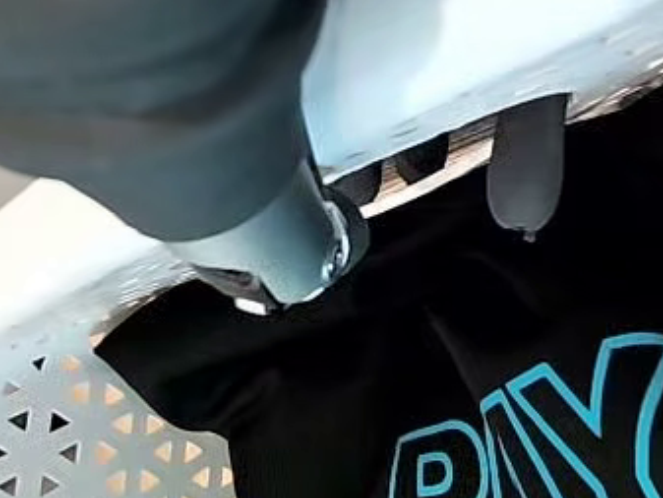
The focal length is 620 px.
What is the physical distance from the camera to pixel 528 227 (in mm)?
150

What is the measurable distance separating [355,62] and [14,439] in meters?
0.165

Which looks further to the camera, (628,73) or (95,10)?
(628,73)

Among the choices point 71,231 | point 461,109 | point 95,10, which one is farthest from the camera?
point 71,231

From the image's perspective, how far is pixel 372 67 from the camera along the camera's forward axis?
78 millimetres

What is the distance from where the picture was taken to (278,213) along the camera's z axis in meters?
0.088

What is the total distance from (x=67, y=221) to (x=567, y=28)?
0.090 metres

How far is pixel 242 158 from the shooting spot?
0.071 metres

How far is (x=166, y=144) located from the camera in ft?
0.210

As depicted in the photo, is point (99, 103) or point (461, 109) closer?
point (99, 103)

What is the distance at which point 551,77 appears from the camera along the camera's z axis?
3.10 inches

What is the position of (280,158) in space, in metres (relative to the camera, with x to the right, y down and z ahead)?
(-0.006, -0.011, 0.076)

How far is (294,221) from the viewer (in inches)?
3.59

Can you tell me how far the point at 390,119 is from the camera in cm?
8.3

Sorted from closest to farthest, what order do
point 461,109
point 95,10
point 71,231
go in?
1. point 95,10
2. point 461,109
3. point 71,231

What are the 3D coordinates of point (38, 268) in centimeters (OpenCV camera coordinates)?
(-5.3, 0.3, 12.0)

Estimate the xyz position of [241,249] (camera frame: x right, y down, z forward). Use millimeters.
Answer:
(-13, 0, 92)

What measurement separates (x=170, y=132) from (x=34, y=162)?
13mm

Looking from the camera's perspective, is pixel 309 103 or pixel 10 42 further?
pixel 309 103

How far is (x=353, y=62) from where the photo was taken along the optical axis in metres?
0.079

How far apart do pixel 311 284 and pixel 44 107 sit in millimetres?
59
